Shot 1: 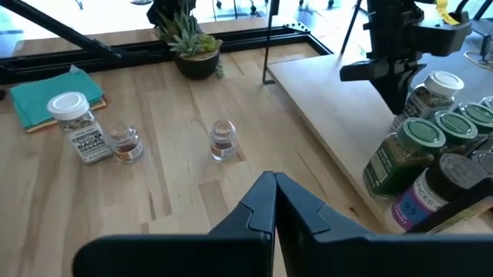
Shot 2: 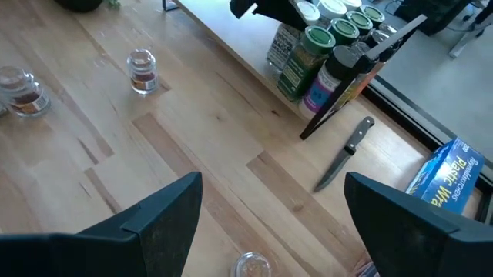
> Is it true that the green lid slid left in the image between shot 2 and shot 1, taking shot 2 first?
no
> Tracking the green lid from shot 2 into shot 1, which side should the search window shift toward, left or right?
right
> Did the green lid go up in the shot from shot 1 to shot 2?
yes
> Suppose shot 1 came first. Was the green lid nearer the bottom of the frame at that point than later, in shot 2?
yes
